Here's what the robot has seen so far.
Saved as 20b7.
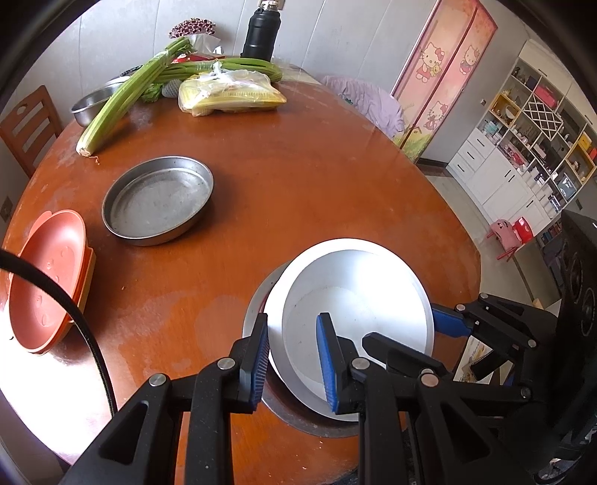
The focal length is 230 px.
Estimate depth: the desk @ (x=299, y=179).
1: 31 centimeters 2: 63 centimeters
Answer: 1
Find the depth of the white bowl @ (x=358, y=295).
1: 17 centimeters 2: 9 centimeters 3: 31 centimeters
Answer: 1
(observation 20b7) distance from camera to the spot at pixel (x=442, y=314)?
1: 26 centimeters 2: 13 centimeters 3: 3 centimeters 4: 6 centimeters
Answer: 2
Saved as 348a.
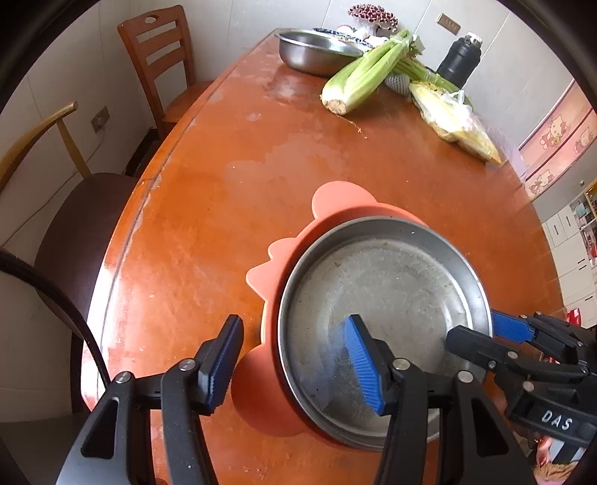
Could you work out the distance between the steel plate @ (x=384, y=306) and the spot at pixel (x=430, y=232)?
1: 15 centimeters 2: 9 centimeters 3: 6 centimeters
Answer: 3
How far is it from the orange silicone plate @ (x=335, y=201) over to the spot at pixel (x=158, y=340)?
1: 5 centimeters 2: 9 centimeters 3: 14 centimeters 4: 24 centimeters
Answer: 3
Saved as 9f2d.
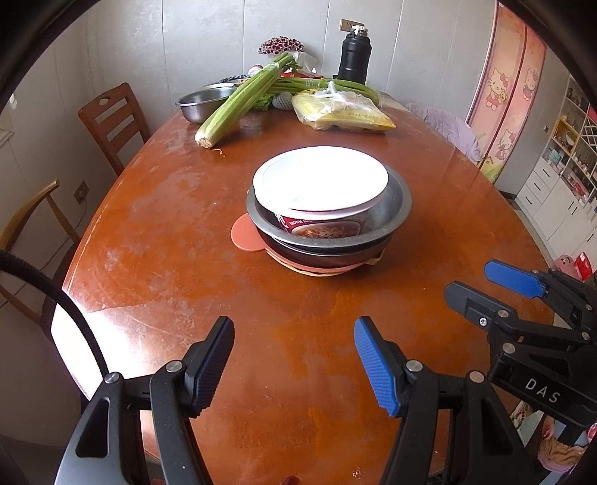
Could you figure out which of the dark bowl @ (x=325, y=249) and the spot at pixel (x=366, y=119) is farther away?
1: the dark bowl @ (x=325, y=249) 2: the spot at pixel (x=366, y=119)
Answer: 2
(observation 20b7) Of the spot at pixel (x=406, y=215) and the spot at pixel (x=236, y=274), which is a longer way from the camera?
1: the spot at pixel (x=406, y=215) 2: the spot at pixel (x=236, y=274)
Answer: 1
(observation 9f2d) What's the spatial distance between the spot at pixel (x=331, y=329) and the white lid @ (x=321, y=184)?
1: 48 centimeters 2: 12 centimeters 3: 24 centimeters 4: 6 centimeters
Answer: 2
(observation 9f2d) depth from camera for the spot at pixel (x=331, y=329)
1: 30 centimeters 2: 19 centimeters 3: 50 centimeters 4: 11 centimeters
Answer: 2
